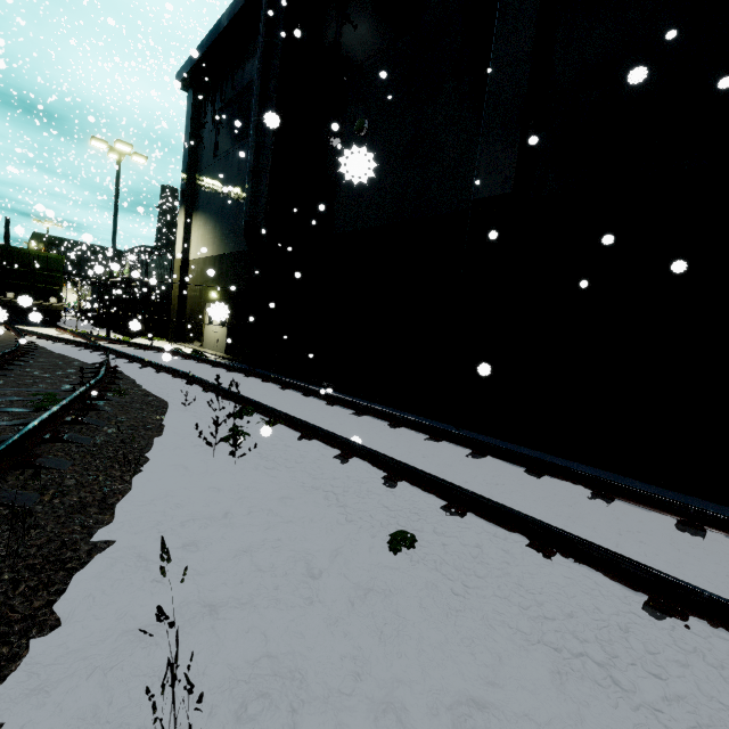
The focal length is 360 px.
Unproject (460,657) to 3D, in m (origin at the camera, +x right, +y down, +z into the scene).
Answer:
(0.56, 1.70, 2.11)

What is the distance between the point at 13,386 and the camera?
21.9 feet

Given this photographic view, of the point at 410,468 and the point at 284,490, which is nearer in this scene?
the point at 284,490

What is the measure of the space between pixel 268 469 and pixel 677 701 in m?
3.86

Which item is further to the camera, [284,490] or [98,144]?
[98,144]

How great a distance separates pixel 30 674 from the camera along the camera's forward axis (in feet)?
5.66

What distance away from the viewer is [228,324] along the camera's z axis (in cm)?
1781

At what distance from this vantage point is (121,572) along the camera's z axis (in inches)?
97.0

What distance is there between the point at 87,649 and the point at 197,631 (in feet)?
1.71

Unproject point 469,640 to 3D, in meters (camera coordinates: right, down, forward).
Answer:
(0.65, 1.69, 2.23)

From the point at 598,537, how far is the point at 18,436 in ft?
19.2

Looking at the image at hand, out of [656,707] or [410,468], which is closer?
[656,707]

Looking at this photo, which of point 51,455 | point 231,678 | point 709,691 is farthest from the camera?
point 51,455

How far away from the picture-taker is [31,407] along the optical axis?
17.0 ft

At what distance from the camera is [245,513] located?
11.2ft

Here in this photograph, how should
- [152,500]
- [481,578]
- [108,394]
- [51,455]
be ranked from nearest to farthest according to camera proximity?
[481,578], [152,500], [51,455], [108,394]

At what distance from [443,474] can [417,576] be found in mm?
2096

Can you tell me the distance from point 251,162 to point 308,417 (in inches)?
395

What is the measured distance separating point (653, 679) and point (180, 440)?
533 centimetres

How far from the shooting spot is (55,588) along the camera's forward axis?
7.37 feet

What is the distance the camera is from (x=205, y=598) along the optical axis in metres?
2.32

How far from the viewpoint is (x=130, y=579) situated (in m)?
2.41

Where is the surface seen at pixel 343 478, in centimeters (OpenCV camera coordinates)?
(-25, 136, 433)
